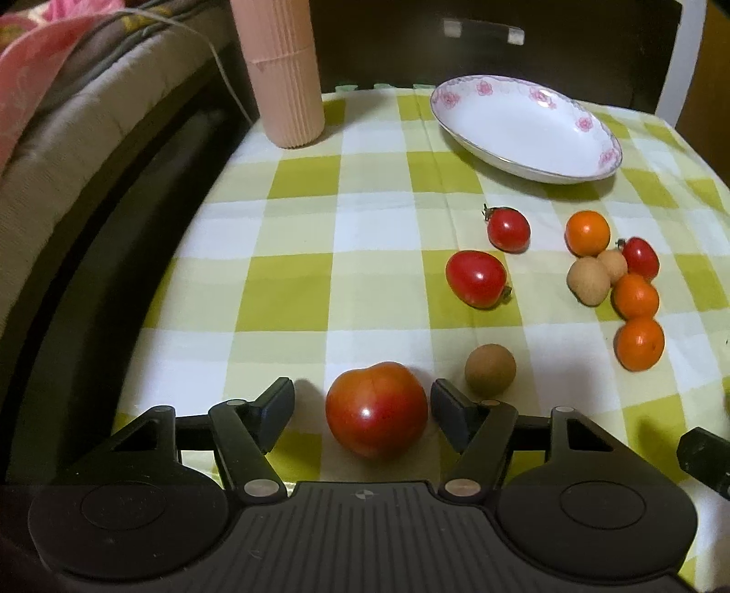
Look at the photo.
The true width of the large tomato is 0.042 metres.
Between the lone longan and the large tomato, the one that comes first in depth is the large tomato.
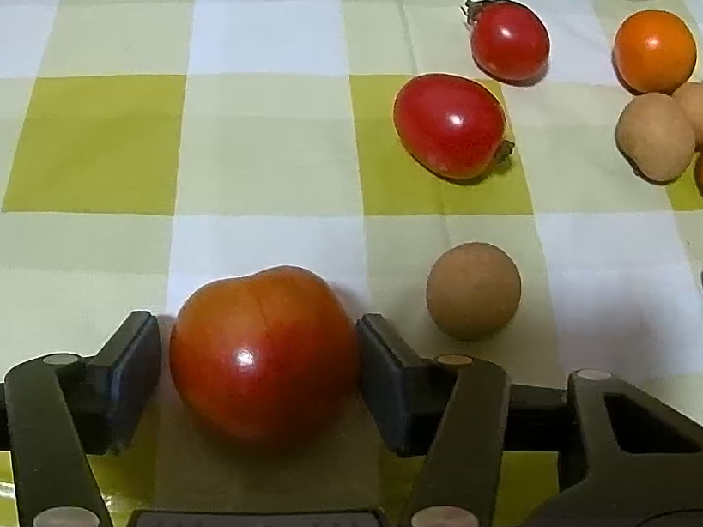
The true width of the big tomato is 0.041 metres.
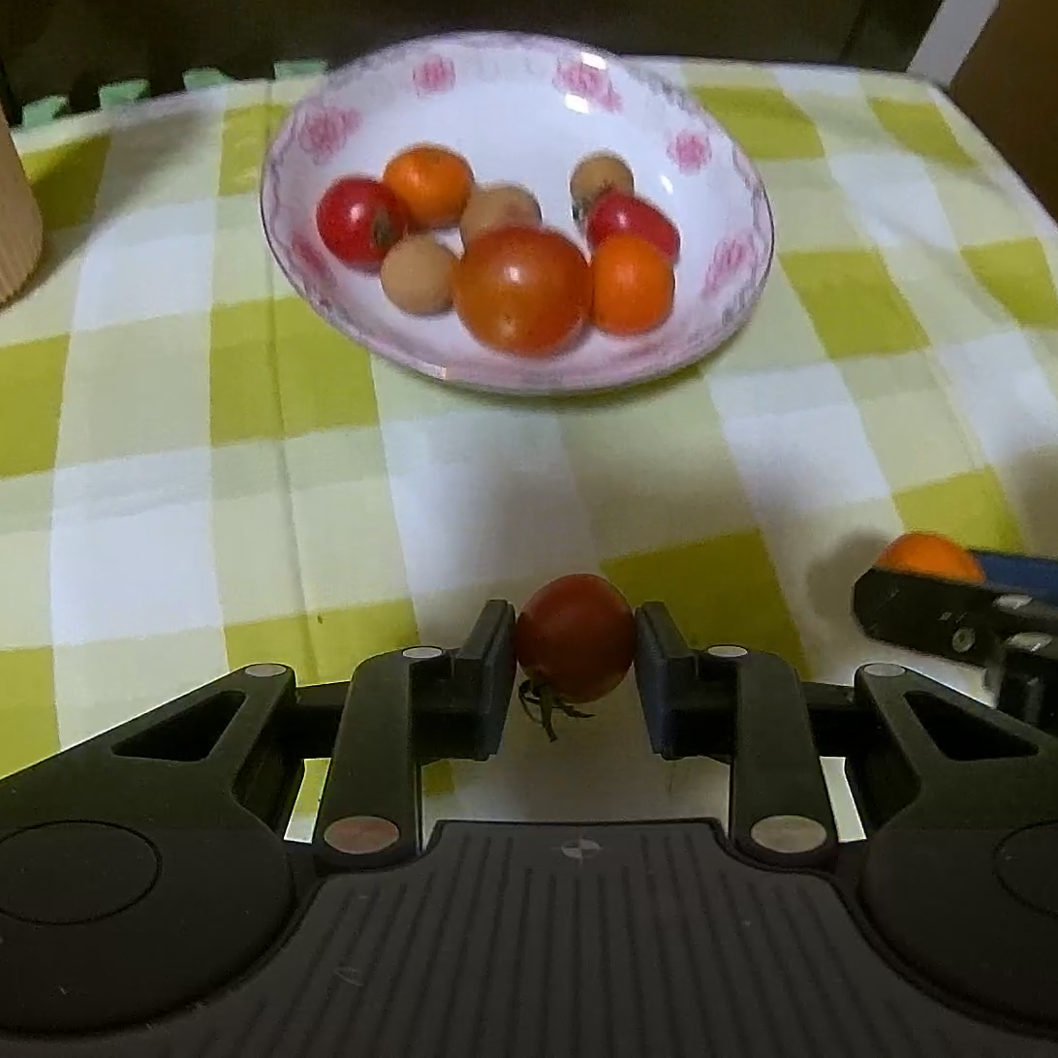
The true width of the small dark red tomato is 0.026 metres.
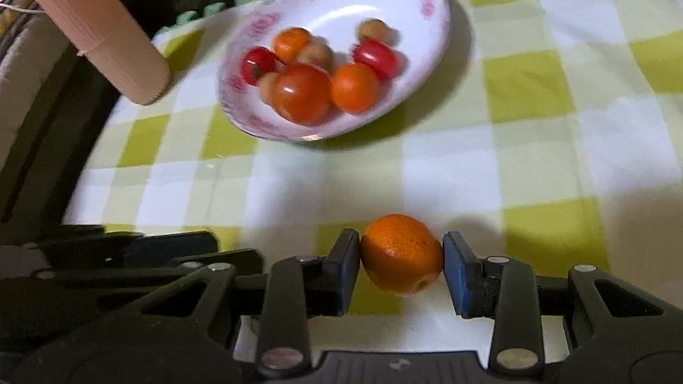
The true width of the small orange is 0.028 metres.
